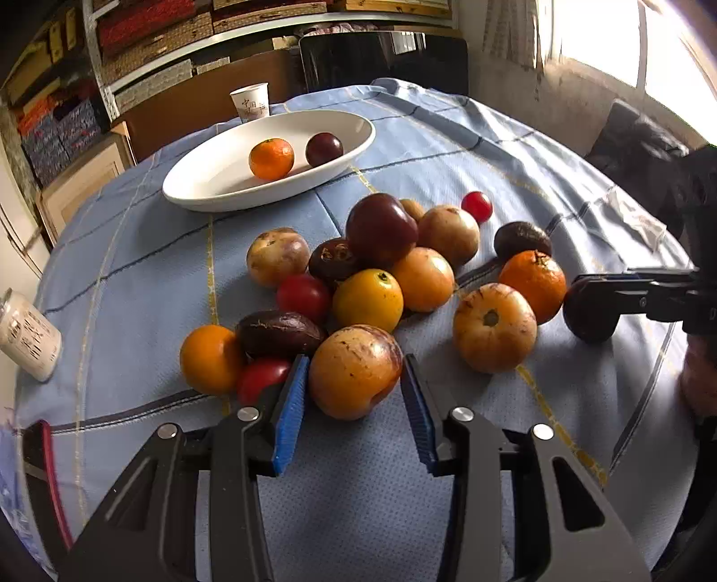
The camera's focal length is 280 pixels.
Operator: In the real world, how wide is the mottled yellow fruit?
Robot: 0.044 metres
Operator: What's the z-distance of the blue-clothed worktop from the camera?
Robot: 0.093 metres
Operator: distance from camera to the white dish?
Robot: 0.290 metres
Operator: Range to the mottled yellow fruit?
Robot: 0.103 metres
Operator: how far is the mottled yellow fruit located at (353, 371) from the blue-clothed worktop located at (396, 507) in real life
Robot: 0.068 metres
